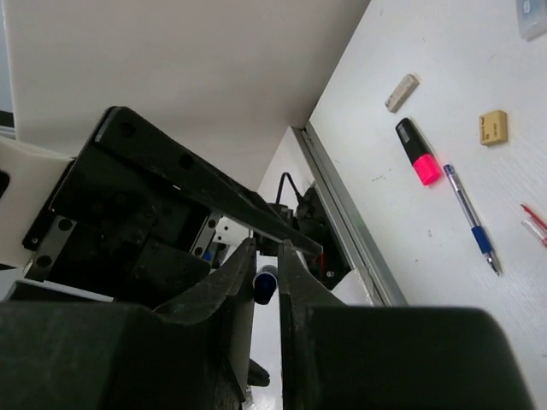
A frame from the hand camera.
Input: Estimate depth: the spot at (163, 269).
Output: Roughly 8 inches.
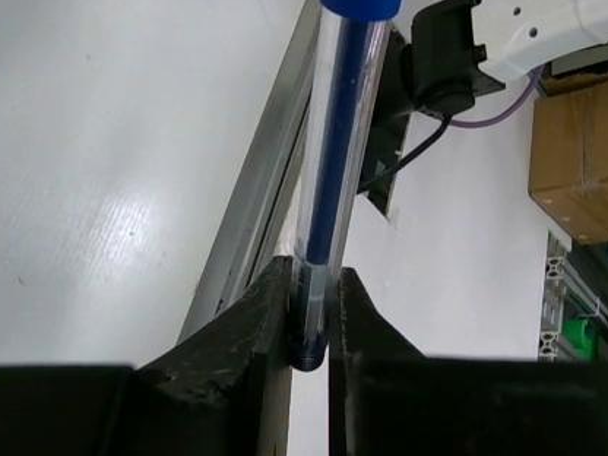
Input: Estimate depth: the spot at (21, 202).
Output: Roughly 13 inches.
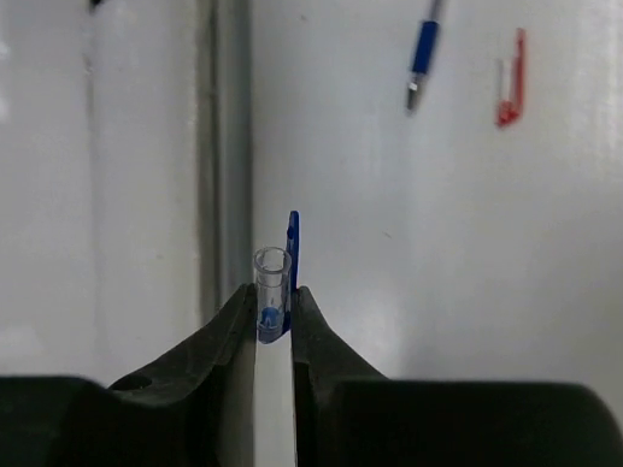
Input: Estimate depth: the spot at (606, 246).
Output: Roughly 10 inches.
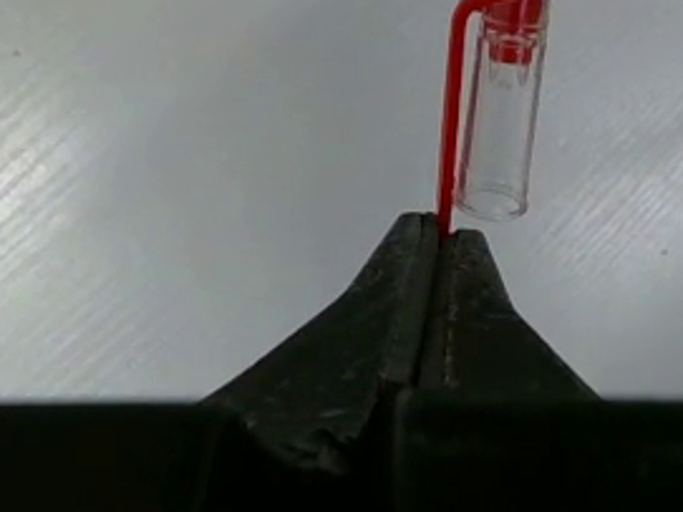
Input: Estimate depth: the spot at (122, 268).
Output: Roughly 12 inches.
